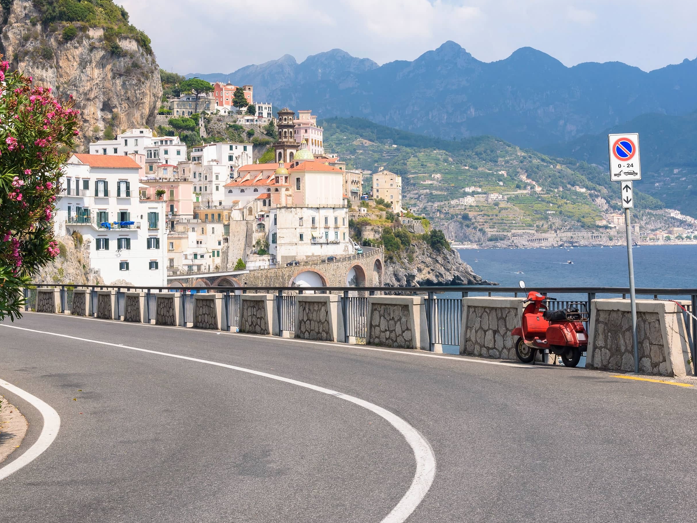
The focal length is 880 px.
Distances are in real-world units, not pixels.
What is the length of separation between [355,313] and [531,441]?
1298cm

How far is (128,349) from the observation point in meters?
20.0

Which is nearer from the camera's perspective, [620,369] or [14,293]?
[14,293]

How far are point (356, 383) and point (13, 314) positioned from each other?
5033 millimetres

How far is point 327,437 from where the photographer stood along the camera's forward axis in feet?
29.4

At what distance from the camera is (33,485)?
24.9ft

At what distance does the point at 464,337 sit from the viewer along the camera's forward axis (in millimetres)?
17377

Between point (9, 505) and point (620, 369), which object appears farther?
point (620, 369)

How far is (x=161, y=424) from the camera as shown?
10302 mm

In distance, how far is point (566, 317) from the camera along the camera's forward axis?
14.5 meters

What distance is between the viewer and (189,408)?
11367 millimetres

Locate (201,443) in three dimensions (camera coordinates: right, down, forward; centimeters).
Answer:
(-148, 184, 897)

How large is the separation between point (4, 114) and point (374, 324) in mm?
12506

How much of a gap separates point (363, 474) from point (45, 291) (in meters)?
37.0

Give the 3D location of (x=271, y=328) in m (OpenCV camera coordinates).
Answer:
(-2.11, 1.83, 24.21)

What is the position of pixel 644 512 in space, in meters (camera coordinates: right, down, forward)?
(1.98, 1.67, 5.81)

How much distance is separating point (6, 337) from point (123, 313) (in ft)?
32.8

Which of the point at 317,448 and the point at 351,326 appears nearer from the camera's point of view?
the point at 317,448

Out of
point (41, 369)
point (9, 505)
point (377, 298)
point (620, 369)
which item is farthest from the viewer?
point (377, 298)

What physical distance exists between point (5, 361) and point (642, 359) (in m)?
12.2

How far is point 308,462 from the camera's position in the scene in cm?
784

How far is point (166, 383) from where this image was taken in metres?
14.0

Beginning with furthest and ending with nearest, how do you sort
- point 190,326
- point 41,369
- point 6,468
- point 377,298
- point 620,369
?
point 190,326 → point 377,298 → point 41,369 → point 620,369 → point 6,468
